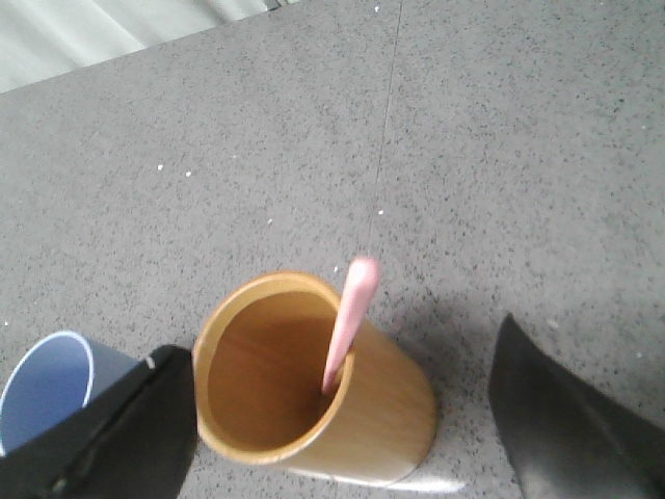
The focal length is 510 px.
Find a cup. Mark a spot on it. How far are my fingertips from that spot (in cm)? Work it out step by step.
Where the fingertips would meet: pixel (342, 378), depth ≈ 11.7 cm
Cup: pixel (262, 345), depth ≈ 26.4 cm
Forward = object depth - fingertip depth = 26.4 - 11.7 = 14.7 cm
Right of the fingertips ≈ -3.8 cm
Down from the fingertips ≈ 2.4 cm
Distance = √(forward² + right² + down²) = √(14.7² + (-3.8)² + 2.4²) = 15.4 cm
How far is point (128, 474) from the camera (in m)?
0.08
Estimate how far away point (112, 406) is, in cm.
8.5
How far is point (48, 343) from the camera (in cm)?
32.7
